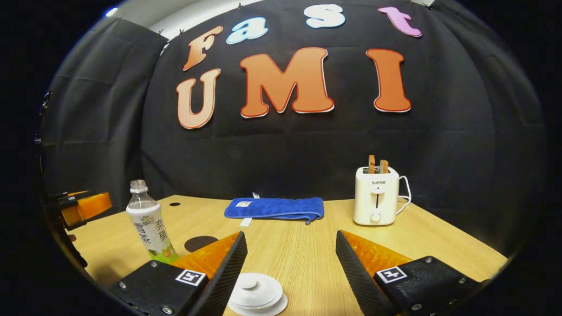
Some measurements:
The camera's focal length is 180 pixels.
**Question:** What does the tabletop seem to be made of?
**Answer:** The tabletop seems to be made of light-coloured wood or a wood-look laminate.

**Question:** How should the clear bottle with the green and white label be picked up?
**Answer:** Grip its sides gently, keeping it upright.

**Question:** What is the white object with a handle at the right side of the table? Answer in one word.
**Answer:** Toaster

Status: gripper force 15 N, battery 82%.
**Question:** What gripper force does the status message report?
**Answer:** 15 N

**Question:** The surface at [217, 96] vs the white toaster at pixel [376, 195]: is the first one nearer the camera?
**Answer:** No

